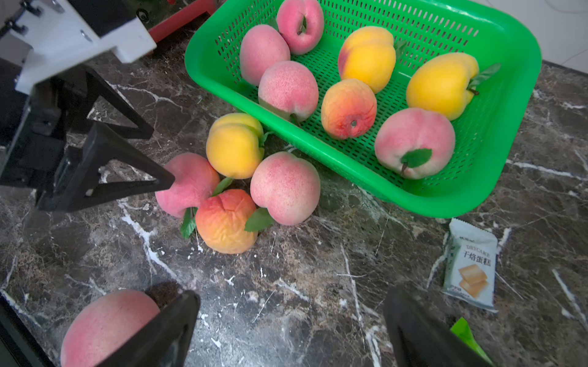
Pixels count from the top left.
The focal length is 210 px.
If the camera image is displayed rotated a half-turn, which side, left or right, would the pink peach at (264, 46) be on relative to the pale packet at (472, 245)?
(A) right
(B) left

A

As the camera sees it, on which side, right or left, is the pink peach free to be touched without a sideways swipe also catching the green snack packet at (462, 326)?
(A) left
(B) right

A

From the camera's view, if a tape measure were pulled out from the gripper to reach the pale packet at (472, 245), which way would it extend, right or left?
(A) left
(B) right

B

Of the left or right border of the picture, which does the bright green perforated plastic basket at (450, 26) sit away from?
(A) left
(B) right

A

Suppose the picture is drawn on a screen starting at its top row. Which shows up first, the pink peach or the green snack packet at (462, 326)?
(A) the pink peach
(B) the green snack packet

A

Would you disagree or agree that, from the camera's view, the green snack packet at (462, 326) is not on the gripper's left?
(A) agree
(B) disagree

A

